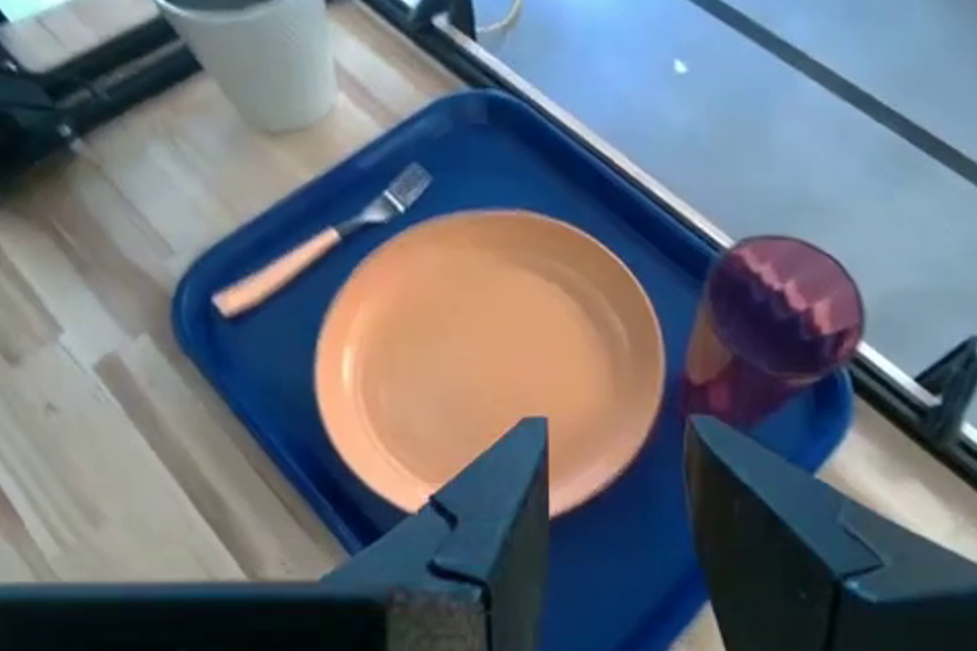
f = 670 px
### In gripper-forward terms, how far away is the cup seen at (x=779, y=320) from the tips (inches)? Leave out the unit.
9.8

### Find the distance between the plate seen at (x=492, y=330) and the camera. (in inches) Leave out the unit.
20.5

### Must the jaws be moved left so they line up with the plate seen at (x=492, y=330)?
yes

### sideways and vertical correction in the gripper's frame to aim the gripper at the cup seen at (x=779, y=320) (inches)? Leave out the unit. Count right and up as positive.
(4.2, -2.7)

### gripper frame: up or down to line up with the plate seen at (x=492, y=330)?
down

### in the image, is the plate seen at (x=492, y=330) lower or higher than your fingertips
higher

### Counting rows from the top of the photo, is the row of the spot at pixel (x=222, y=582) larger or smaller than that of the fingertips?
larger

